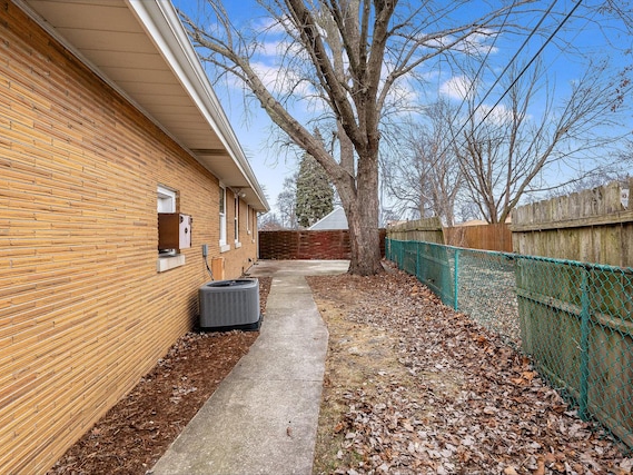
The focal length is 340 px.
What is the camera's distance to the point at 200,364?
3.88m

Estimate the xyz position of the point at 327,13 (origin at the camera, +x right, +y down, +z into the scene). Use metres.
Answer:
(0.31, -6.09, 9.18)

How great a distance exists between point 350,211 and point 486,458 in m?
8.00

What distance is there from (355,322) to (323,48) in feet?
18.3

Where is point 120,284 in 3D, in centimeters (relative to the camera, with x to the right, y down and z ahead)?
(-175, 42, 305)

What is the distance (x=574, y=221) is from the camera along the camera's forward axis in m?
2.68

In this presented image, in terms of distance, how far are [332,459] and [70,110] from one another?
2.98m

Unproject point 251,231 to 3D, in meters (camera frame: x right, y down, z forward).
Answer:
(-2.98, -0.26, 15.70)

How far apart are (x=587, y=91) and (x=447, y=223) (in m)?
11.1

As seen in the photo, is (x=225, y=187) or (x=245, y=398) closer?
(x=245, y=398)

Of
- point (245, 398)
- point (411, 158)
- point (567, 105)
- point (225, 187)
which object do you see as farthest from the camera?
point (411, 158)

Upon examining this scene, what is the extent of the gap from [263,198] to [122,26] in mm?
10446

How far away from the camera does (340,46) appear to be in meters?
11.1

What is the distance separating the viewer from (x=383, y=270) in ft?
32.7

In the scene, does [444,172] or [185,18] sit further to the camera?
[444,172]

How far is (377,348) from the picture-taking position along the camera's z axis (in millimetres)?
4231

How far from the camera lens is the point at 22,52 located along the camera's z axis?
1969 mm

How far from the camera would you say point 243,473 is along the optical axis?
208 cm

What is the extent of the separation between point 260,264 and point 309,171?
17976 millimetres

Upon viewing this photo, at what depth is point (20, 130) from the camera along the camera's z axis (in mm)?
1943

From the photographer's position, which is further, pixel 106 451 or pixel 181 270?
pixel 181 270

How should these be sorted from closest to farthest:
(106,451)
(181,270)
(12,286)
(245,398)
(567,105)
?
(12,286), (106,451), (245,398), (181,270), (567,105)

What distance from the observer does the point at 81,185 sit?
251cm
